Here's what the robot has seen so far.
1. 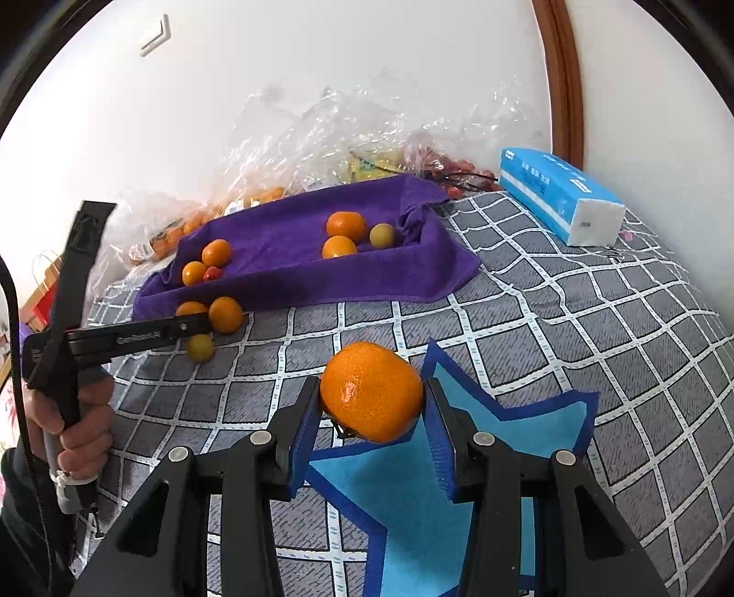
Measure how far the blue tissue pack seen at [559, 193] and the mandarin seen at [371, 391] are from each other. 25.9 cm.
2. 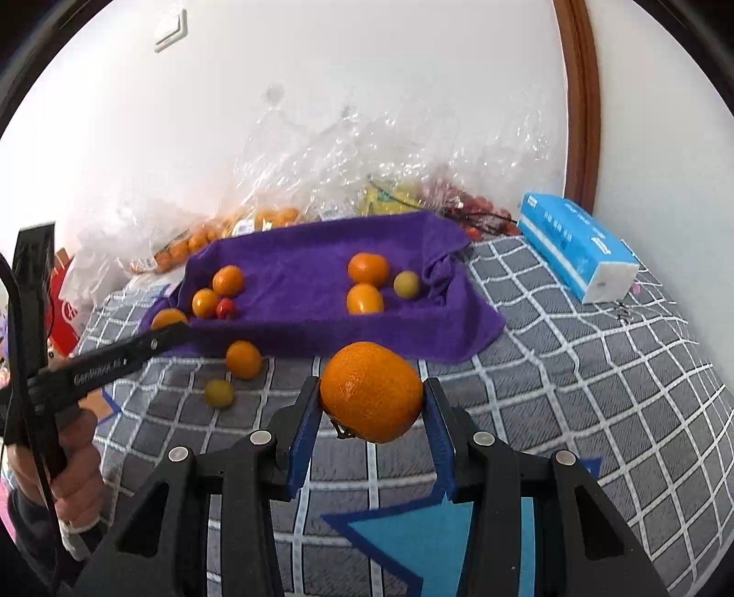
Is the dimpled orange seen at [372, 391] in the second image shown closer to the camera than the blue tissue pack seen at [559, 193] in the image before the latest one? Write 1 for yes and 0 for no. 1
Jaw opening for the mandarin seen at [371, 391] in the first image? 4.1 cm.
